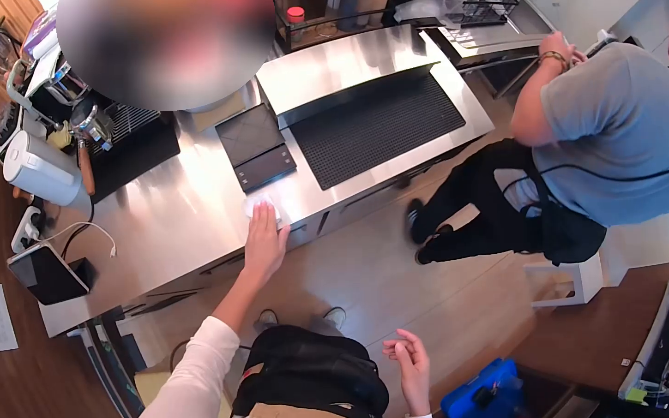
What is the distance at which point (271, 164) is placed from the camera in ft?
1.978

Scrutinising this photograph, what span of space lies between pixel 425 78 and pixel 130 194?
1.066 meters

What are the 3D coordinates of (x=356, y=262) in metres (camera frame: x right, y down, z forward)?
(0.100, 0.243, 1.268)

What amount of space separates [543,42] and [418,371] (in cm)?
79.9

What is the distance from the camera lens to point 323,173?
2.079 feet

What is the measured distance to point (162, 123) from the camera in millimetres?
580

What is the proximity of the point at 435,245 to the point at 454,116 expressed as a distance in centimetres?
77.7

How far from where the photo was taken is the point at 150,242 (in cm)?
91.9

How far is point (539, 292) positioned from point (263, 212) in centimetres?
171.1

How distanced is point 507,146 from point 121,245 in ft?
4.496

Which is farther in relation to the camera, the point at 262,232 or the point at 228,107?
the point at 228,107

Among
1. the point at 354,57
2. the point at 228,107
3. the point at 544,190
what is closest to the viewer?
the point at 544,190

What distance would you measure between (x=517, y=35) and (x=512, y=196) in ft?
2.750

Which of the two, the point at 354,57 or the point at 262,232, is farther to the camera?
the point at 354,57

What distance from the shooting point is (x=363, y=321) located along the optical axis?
1.280 meters

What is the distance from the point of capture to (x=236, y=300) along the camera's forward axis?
45.8 centimetres

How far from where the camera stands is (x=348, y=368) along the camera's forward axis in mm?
455

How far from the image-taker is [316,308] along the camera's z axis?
1.265 m

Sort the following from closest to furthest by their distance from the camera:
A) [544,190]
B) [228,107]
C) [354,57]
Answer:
[544,190], [228,107], [354,57]

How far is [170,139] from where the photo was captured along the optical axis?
23.82 inches

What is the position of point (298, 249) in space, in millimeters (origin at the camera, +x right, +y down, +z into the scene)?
(-167, 186, 1289)

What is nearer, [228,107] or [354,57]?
[228,107]

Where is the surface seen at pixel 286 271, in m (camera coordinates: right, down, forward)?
(-0.223, 0.288, 1.281)
